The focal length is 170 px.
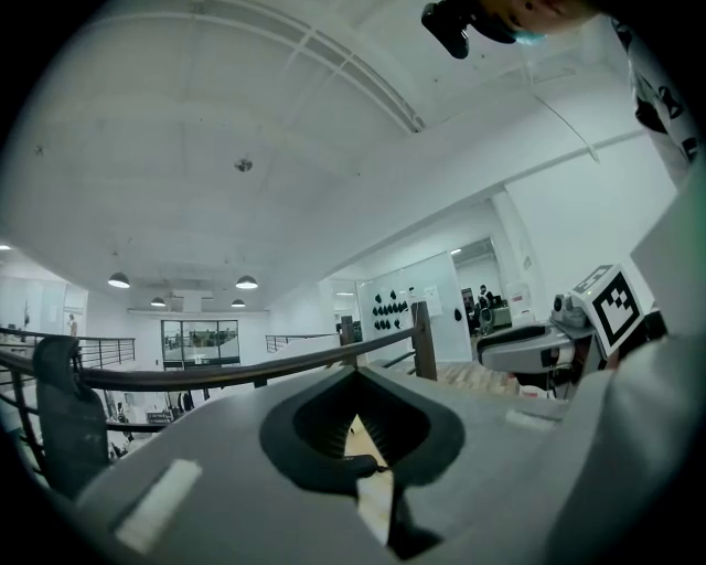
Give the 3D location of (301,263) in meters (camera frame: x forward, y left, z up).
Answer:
(3.650, 1.203, 0.497)

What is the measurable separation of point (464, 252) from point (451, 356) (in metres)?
3.047

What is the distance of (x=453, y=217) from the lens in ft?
10.318

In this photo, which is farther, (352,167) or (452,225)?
(452,225)

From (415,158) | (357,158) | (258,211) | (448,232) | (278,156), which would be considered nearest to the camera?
(415,158)

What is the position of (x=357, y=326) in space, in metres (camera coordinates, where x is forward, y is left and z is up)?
(4.774, -0.092, -1.201)

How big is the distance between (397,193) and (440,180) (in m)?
0.574

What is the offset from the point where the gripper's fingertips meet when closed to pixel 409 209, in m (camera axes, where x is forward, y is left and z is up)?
(1.717, -0.646, 0.960)

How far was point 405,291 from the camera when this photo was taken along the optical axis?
4.041m

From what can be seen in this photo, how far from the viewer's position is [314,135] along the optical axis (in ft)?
6.027

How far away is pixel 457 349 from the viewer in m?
3.021

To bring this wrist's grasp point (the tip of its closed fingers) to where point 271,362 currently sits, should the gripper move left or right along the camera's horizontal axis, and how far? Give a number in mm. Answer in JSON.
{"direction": "left", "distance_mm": 394}

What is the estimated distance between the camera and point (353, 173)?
8.427ft

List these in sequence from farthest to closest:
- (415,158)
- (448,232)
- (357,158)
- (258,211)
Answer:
(448,232), (258,211), (357,158), (415,158)

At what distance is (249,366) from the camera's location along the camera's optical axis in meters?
0.616

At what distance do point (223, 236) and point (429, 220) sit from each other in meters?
4.140

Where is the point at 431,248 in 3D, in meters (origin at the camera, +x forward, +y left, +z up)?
(3.545, -1.754, 0.828)

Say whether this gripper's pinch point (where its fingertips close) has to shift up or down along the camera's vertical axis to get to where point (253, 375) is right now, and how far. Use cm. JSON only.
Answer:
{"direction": "down", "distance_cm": 33.8}

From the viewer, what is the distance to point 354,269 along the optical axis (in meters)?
4.714

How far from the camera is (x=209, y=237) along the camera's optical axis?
2997 mm

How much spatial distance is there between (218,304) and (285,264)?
309.1 centimetres

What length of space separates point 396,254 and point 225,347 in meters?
6.465

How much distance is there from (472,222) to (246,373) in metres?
4.044

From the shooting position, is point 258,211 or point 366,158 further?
point 258,211

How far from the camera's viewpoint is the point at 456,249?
317.2 centimetres

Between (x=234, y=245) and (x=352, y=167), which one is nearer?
(x=352, y=167)

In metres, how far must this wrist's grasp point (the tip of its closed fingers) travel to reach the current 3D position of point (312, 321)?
4.010
